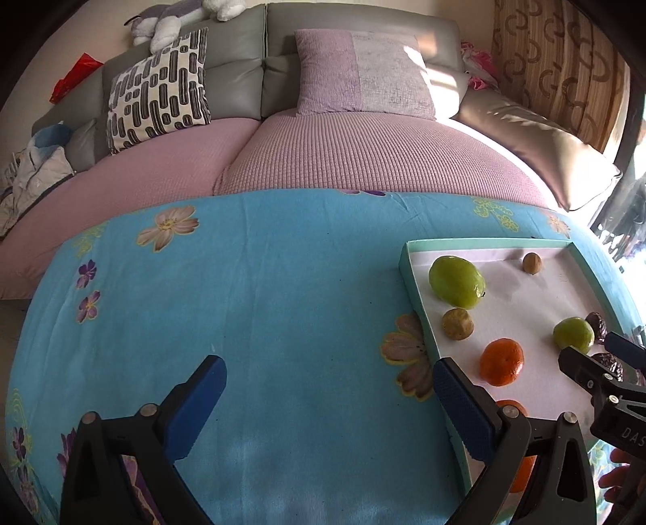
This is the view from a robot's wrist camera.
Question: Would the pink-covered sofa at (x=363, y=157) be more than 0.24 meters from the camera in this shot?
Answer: yes

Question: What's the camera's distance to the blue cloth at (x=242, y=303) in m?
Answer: 0.196

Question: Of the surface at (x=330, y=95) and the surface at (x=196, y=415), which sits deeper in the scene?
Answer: surface at (x=330, y=95)

